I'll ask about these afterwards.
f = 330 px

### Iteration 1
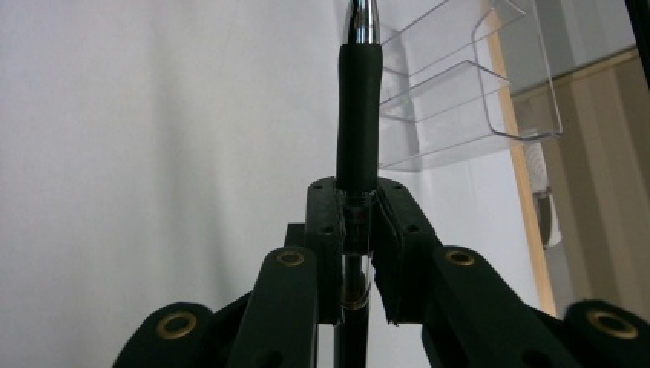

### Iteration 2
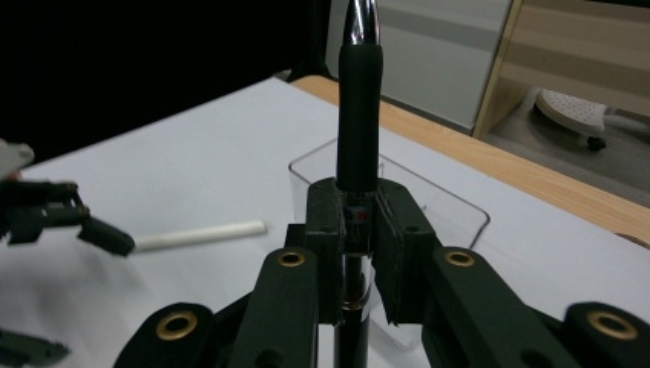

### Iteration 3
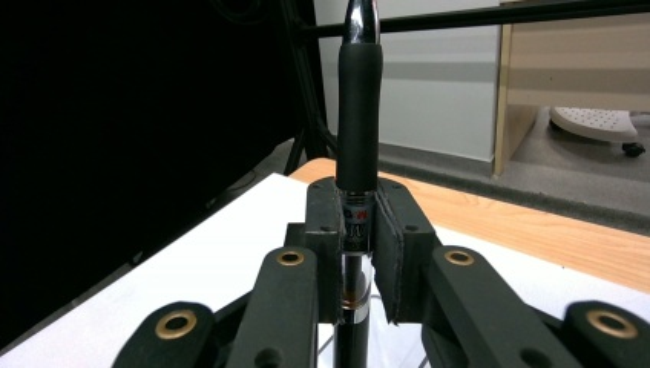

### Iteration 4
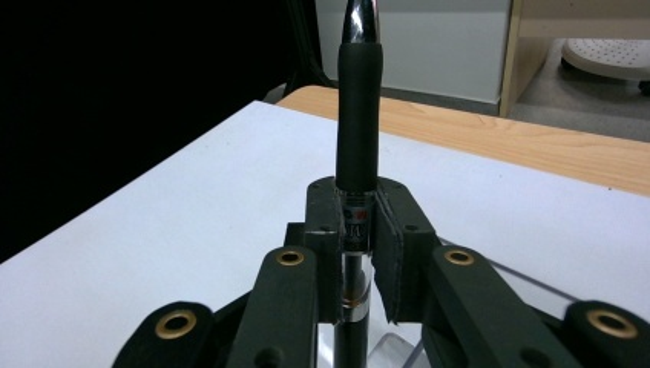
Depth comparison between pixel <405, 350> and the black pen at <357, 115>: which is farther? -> pixel <405, 350>
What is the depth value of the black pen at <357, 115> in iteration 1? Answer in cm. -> approximately 9.2 cm
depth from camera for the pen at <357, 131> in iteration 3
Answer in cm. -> approximately 9.3 cm
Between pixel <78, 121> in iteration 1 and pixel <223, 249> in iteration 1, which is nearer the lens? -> pixel <78, 121> in iteration 1
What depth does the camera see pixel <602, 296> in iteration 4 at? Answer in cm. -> approximately 18.2 cm
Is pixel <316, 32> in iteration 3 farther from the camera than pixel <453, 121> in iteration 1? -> yes
